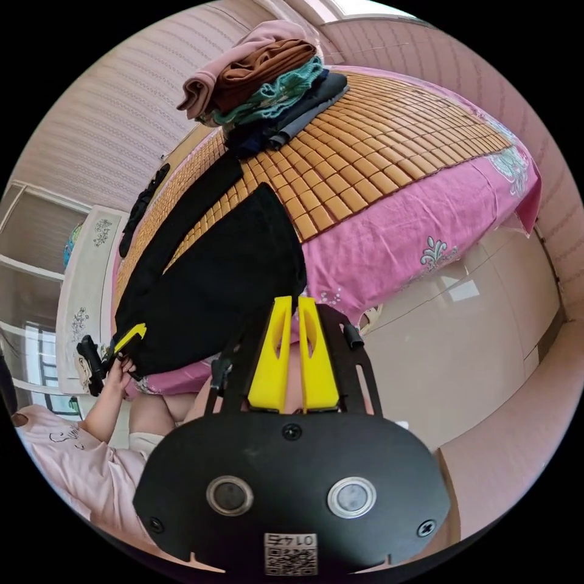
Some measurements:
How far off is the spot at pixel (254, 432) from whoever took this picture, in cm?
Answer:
The range from the camera to the spot at pixel (254, 432) is 4.3 cm.
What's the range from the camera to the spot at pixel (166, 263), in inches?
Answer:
Measured from the camera, the spot at pixel (166, 263) is 15.7 in away.
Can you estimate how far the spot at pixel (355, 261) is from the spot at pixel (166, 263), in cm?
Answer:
In the real scene, the spot at pixel (166, 263) and the spot at pixel (355, 261) are separated by 48.1 cm, point to point.
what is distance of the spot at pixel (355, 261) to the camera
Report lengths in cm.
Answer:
The spot at pixel (355, 261) sits 18.8 cm from the camera.
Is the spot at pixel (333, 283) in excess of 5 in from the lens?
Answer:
yes
